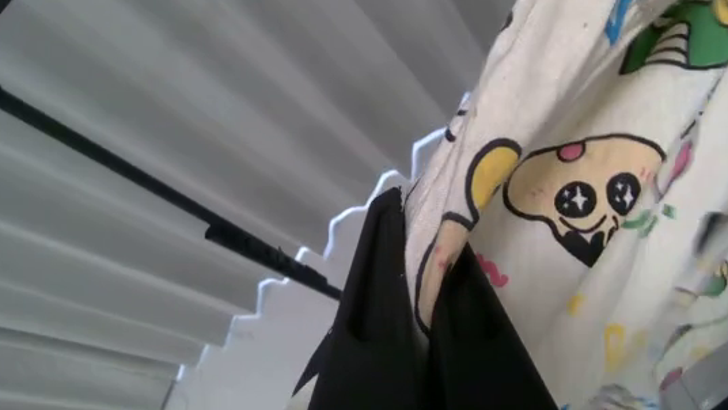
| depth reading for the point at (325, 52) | 1.2m |
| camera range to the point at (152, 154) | 1.2m |
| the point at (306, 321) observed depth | 1.5m |
